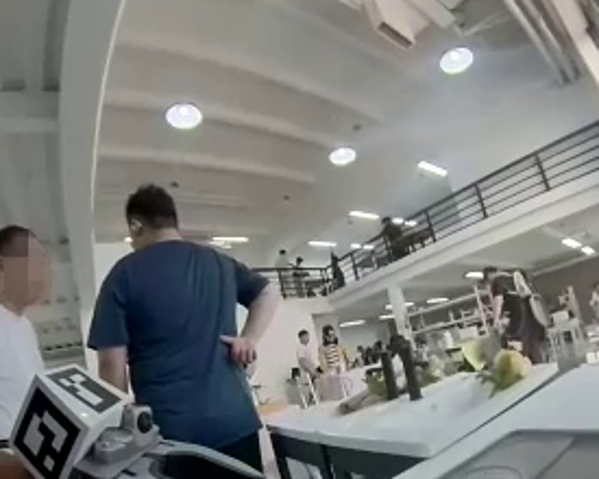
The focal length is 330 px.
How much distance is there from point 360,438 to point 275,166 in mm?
5889

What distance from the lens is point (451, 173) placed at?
18.401 ft

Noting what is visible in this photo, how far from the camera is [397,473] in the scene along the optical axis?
0.497 meters

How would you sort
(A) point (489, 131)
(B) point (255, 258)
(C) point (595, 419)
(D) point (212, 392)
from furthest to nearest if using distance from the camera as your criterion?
(B) point (255, 258)
(A) point (489, 131)
(D) point (212, 392)
(C) point (595, 419)

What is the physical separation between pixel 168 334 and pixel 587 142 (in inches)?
220.55

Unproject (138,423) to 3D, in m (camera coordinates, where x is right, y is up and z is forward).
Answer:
(-0.147, -0.147, 0.251)

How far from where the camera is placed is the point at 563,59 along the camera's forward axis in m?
3.757

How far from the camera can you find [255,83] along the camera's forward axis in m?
4.797

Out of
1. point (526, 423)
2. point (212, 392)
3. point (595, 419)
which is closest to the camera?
point (595, 419)

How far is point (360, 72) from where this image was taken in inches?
189.03

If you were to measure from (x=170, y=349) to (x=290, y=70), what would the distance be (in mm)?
4568

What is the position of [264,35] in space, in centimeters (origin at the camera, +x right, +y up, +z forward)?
(-51.5, 255.6, 413.0)

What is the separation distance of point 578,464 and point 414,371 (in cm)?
71.4

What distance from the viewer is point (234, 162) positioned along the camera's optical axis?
5.887 meters

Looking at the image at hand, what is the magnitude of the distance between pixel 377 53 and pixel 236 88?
6.552 feet

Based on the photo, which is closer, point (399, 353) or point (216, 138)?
point (399, 353)

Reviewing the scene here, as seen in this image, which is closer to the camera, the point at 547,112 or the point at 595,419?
the point at 595,419

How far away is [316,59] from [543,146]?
3.541 m

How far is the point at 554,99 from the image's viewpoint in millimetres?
4215

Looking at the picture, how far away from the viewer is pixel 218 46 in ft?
13.580

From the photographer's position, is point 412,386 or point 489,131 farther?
point 489,131

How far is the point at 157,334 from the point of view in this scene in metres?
0.919

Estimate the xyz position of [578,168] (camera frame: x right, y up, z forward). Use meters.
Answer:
(3.962, 1.320, 3.878)
